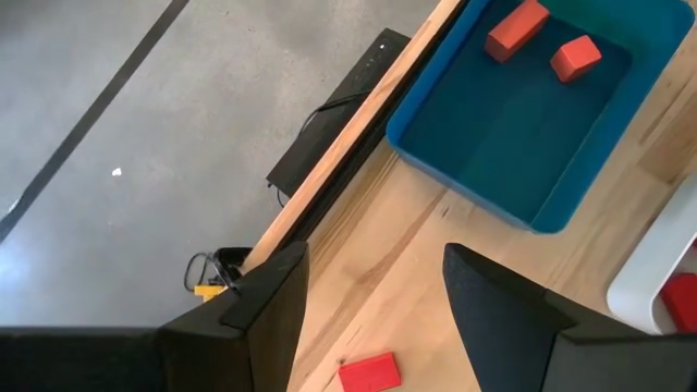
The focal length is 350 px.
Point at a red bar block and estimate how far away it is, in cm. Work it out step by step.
Location: (521, 25)
Endpoints: (506, 18), (526, 41)
Apparent span = sqrt((526 - 506)^2 + (41 - 18)^2) = 30 px
True span: about 3.3 cm
Depth = focal length * true span / apparent span = 350 * 3.3 / 30 = 38.5 cm
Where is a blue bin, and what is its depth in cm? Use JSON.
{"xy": [509, 132], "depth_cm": 38.9}
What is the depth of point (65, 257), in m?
1.430
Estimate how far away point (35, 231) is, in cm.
147.2
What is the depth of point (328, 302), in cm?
39.3
